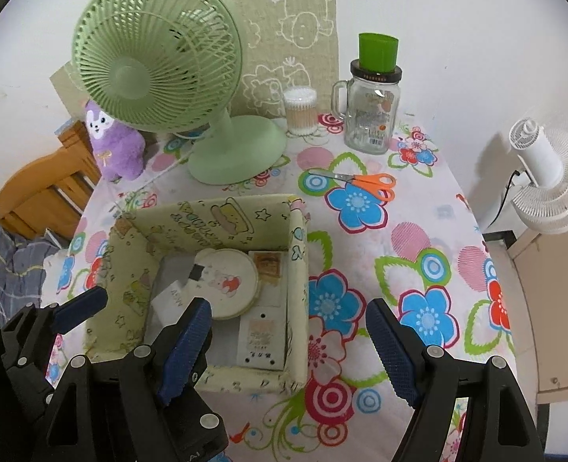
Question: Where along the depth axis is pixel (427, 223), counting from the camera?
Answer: 28 cm.

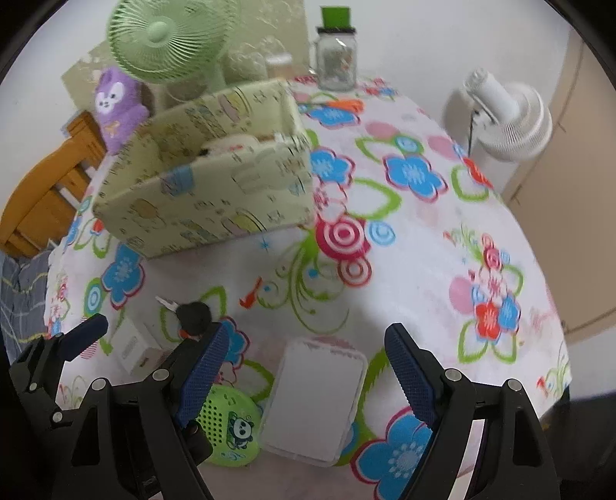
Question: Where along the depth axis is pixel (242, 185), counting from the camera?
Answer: 16 cm.

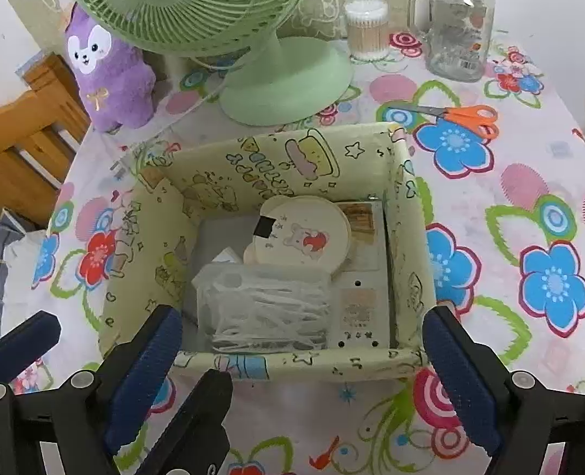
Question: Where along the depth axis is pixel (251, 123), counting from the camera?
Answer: 38 cm.

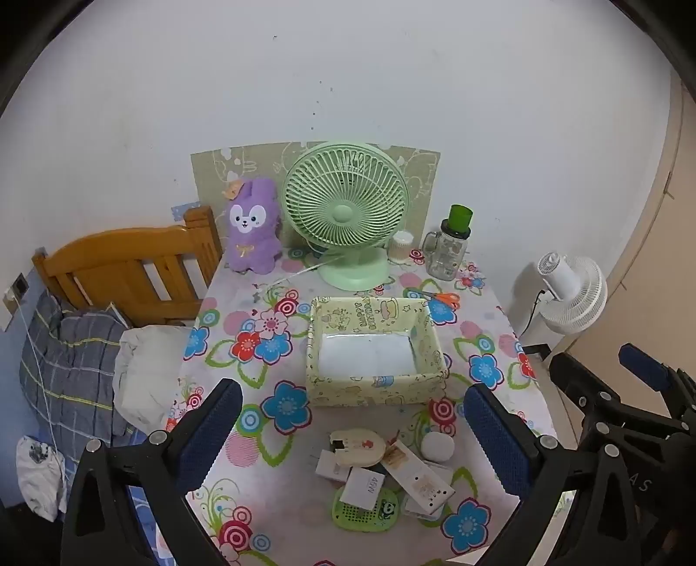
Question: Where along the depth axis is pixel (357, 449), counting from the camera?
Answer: 34 cm.

